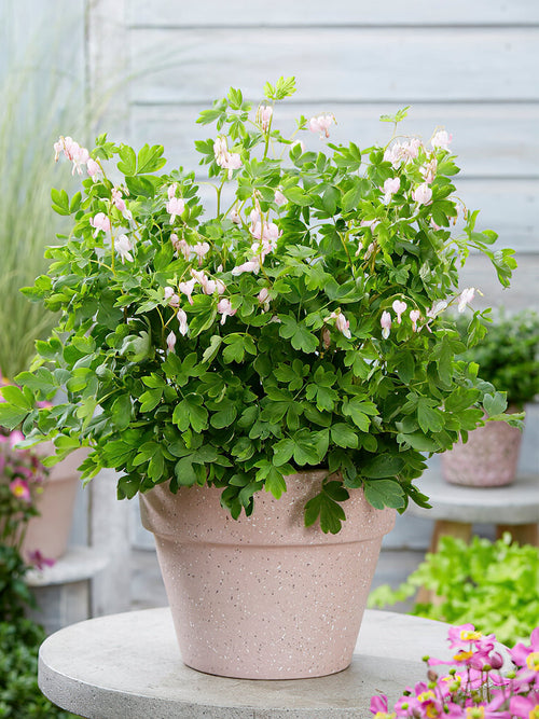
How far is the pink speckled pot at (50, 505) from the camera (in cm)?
359.9
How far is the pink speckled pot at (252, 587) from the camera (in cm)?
195.5
